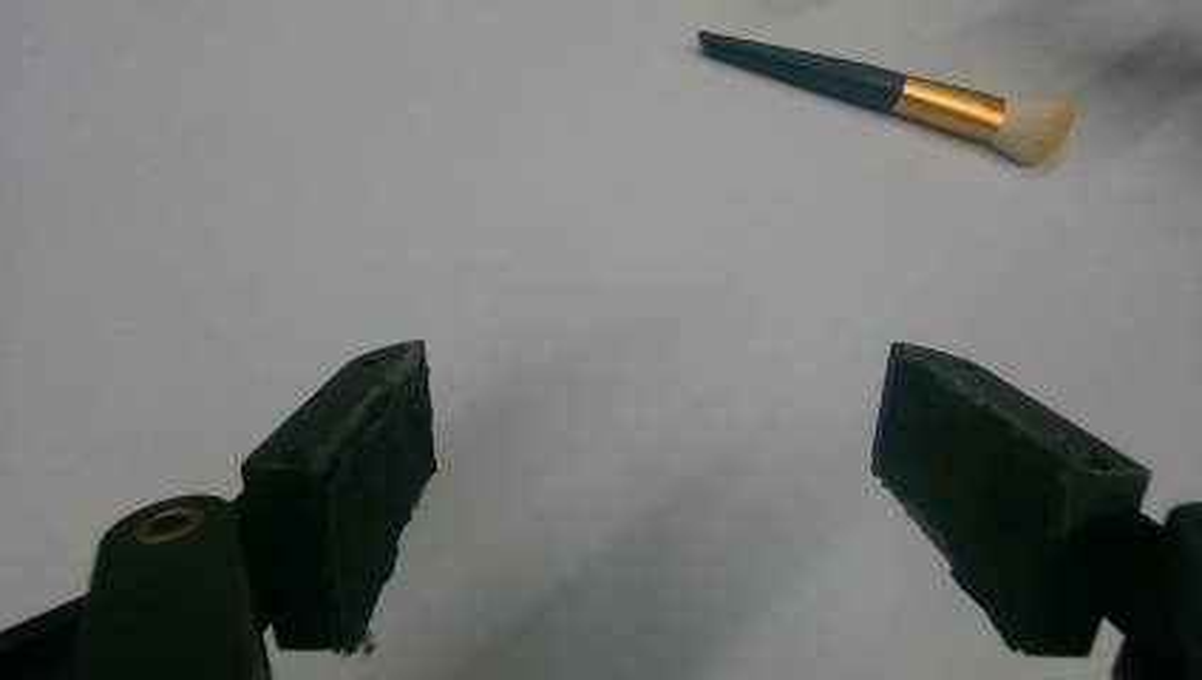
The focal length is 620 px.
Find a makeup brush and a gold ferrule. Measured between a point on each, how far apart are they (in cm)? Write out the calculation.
Makeup brush: pixel (1019, 126), depth ≈ 27.7 cm
Gold ferrule: pixel (965, 111), depth ≈ 28.2 cm
Offset across the image ≈ 2.3 cm
Depth offset = 28.2 − 27.7 = 0.5 cm
Straight-line distance = √(offset across the image² + depth offset²) = √(2.3² + 0.5²) = 2.4 cm
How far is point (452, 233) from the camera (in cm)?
23.0
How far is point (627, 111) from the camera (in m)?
0.283
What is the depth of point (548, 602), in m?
0.161
